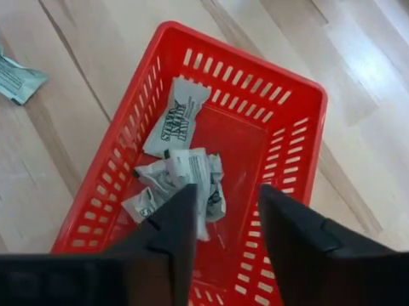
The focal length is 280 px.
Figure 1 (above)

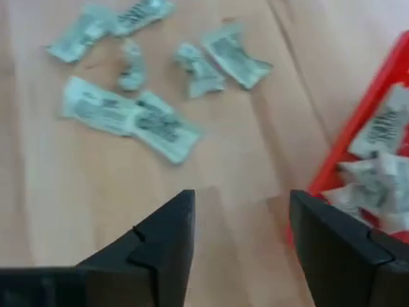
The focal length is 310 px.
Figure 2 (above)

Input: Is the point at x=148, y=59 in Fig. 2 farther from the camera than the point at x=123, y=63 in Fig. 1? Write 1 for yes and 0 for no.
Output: 1
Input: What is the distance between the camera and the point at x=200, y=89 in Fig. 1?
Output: roughly 7.6 inches
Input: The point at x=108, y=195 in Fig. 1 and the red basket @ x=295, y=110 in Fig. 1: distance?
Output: roughly 5.2 inches
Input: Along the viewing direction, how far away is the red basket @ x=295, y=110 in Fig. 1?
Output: roughly 7.6 inches
